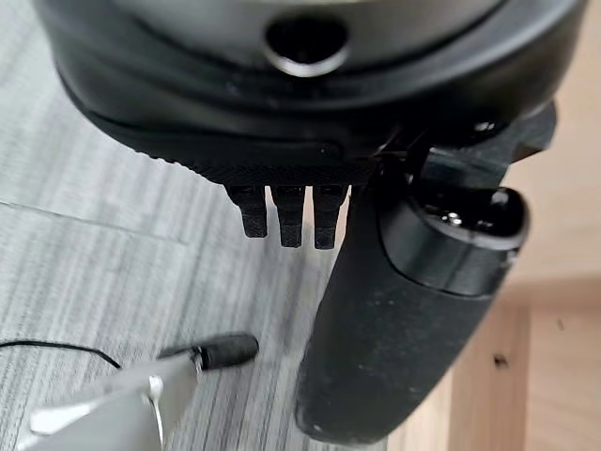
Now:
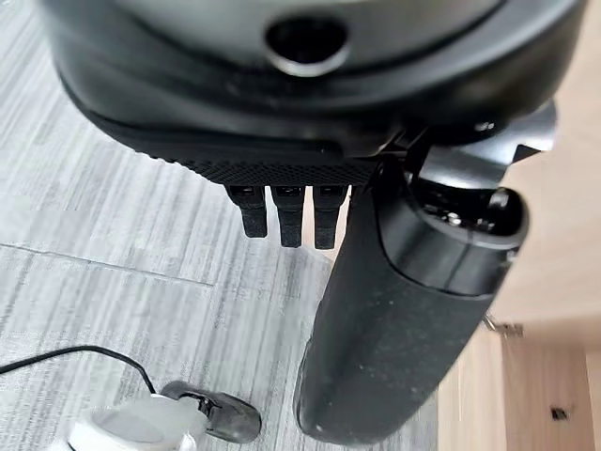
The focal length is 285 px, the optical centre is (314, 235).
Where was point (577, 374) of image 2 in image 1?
[519, 330]
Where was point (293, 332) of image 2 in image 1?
[268, 289]
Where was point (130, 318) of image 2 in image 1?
[104, 273]
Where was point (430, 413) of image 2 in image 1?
hidden
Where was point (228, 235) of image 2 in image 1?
[205, 194]
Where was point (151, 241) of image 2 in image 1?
[123, 196]
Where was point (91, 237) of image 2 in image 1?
[58, 190]
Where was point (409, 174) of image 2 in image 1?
on the gripper
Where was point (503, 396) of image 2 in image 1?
hidden
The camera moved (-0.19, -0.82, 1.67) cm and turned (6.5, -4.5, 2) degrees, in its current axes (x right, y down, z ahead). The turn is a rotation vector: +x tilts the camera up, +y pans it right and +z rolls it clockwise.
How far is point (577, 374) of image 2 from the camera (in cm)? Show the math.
In image 1: (519, 330)
Lens distortion: small
With the camera's turn undone = (519, 330) rotated by (-6.5, 4.5, -2) degrees = (570, 367)
Parallax in x = 570 - 577 = -7 px, too small to triangulate
Estimated depth ~ 51.7 cm
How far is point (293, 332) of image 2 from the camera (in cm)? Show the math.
In image 1: (268, 289)
Lens distortion: small
With the camera's turn undone = (268, 289) rotated by (-6.5, 4.5, -2) degrees = (292, 324)
Parallax in y = 324 - 332 = -8 px, too small to triangulate
Estimated depth ~ 54.4 cm
